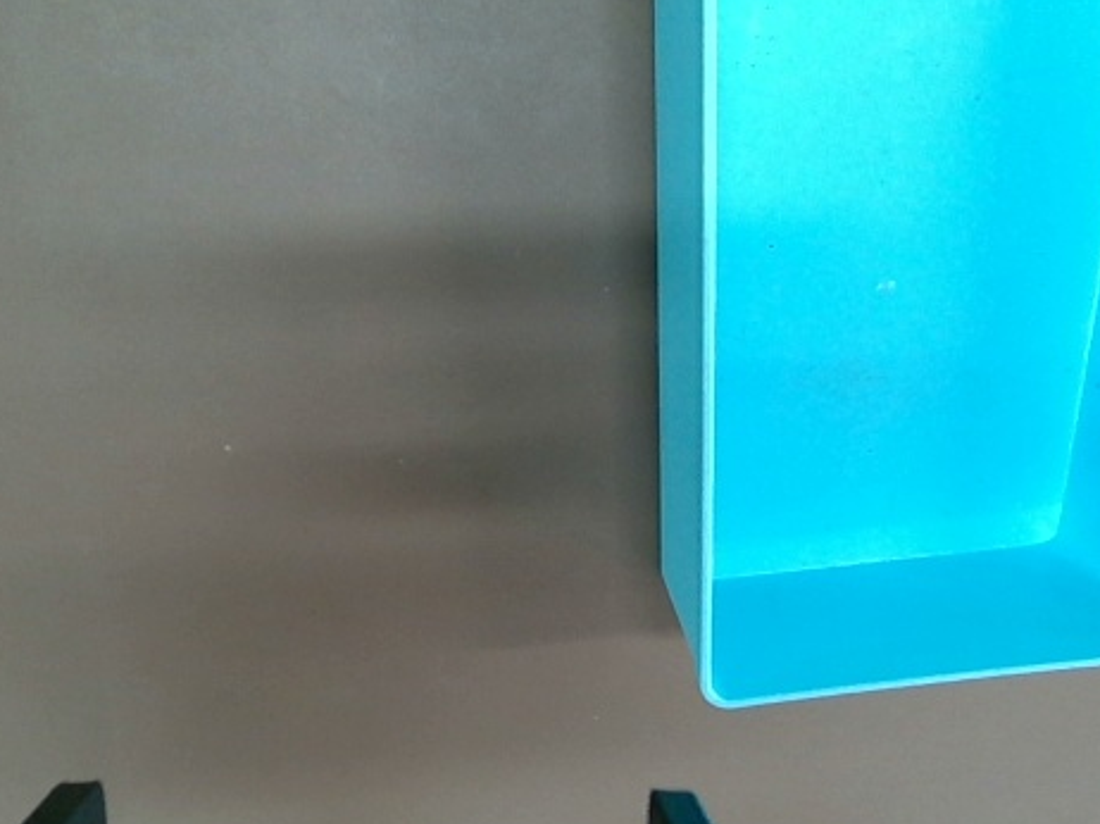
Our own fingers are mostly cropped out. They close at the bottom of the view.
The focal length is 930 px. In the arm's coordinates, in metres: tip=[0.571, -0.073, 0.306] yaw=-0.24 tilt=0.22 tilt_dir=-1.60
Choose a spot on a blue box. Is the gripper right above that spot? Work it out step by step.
Blue box: pixel (929, 110)
Where the gripper would land: (388, 396)
Offset right in the picture ≈ 0.255 m
Offset up in the picture ≈ 0.132 m
Picture right, in the arm's axes = (cos(yaw), sin(yaw)) = (cos(-0.24), sin(-0.24)) = (0.971, -0.238)
Picture up, in the arm's axes = (-sin(yaw), cos(yaw)) = (0.238, 0.971)
Move = offset right × picture right + offset up × picture up = 0.255 × (0.971, -0.238) + 0.132 × (0.238, 0.971) = (0.279, 0.067) m
New position = tip + move = (0.571, -0.073) + (0.279, 0.067) = (0.850, -0.006) m
Length of the move = √(0.279² + 0.067²) = 0.287 m
Lined up (within 0.02 m)? 0.287 ≥ 0.02, so no
